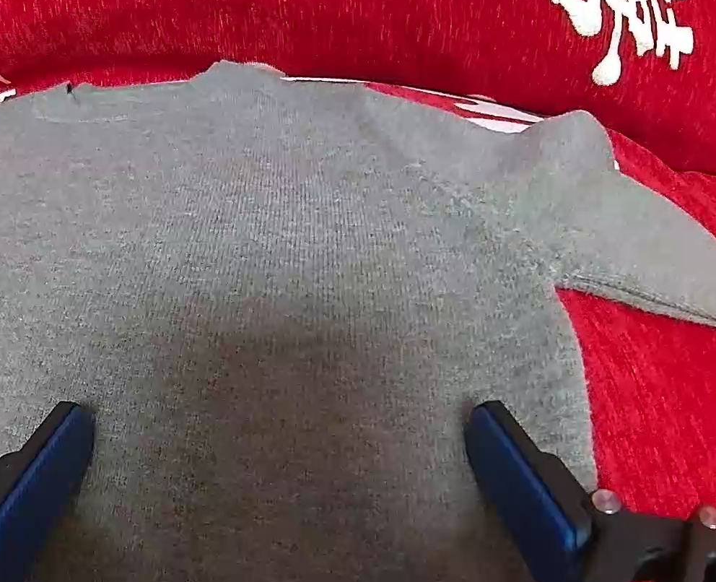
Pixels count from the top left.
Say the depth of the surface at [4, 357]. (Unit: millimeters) 104 mm
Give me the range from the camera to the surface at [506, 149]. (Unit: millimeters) 232 mm
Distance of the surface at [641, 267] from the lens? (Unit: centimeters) 17.5 cm
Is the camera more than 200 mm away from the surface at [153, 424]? no
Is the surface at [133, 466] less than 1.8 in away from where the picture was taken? no
